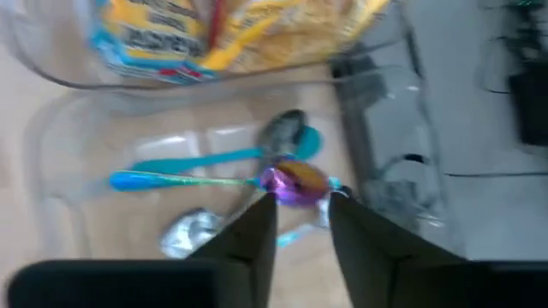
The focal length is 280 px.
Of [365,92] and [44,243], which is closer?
[44,243]

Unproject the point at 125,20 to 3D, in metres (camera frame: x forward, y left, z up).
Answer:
(0.163, 0.089, 0.080)

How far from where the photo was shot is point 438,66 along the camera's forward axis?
152.6 cm

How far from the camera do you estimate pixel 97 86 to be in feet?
0.75

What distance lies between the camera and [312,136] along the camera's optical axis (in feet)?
0.95

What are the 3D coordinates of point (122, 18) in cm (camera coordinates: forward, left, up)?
(16.1, 9.0, 8.1)

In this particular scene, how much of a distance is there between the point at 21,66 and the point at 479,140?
6.359 feet

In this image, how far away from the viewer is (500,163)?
5.299ft

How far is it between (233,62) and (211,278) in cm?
18.4

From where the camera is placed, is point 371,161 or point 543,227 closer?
point 371,161

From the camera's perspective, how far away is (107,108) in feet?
0.75

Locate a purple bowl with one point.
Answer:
(294, 181)

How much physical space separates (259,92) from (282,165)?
78 millimetres

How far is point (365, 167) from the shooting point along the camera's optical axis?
30.1 centimetres

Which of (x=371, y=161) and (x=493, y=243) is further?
(x=493, y=243)

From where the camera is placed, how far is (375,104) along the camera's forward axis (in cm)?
31.8

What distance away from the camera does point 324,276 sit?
28.3 cm

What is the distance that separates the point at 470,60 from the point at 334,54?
1.88 m
